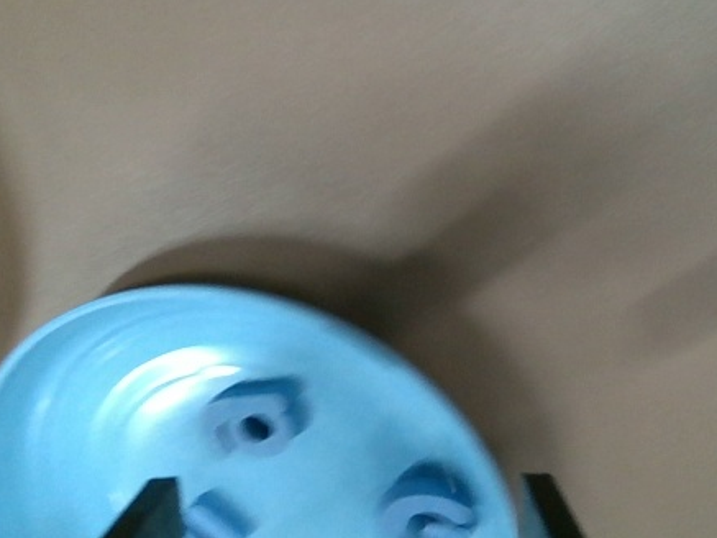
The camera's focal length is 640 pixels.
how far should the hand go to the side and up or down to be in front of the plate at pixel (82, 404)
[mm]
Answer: Left by 94 millimeters, then up by 5 millimeters
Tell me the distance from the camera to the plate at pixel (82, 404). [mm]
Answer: 212 millimeters
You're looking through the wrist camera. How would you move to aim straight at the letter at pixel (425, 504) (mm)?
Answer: Right by 20 millimeters, then down by 19 millimeters
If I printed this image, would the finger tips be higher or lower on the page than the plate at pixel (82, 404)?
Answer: Lower
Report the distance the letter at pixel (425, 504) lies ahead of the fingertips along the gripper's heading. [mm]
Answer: 29 millimeters
